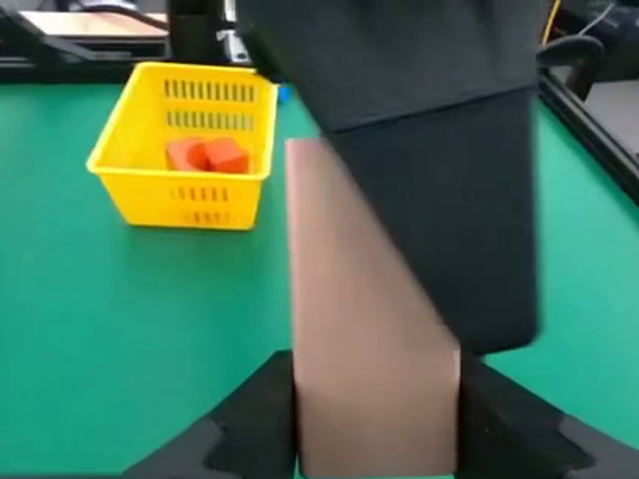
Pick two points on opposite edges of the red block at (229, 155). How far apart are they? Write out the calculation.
Real size ≈ 3.1 cm
Edges: (207, 155), (248, 155)
Size in pixels = 248 - 207 = 41 px
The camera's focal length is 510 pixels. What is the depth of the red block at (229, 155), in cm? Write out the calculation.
Distance = focal length · real size / size in pixels = 510 · 3.1 / 41 = 38.6 cm
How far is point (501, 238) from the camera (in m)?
0.075
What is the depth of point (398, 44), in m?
0.074
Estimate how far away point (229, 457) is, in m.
0.062
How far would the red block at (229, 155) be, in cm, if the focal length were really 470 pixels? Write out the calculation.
Distance = focal length · real size / size in pixels = 470 · 3.1 / 41 = 35.5 cm
